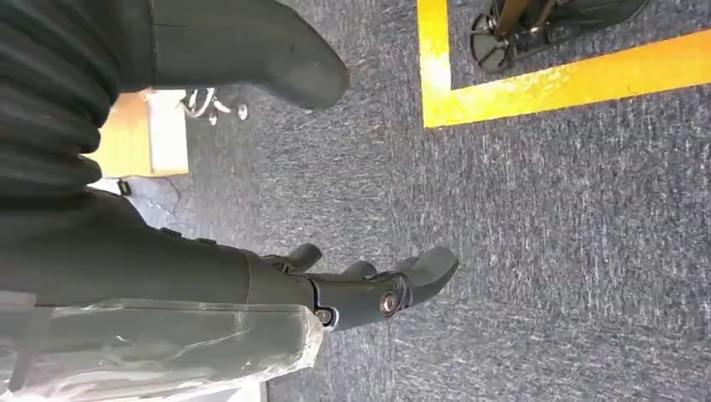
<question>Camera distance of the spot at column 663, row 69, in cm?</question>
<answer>About 47.2 centimeters.</answer>
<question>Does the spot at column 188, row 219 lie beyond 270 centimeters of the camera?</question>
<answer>No.</answer>
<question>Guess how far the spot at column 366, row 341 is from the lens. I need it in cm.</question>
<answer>About 91.9 centimeters.</answer>
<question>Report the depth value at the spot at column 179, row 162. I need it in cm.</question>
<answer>About 164.3 centimeters.</answer>
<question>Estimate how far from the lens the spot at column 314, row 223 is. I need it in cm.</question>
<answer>About 102.5 centimeters.</answer>
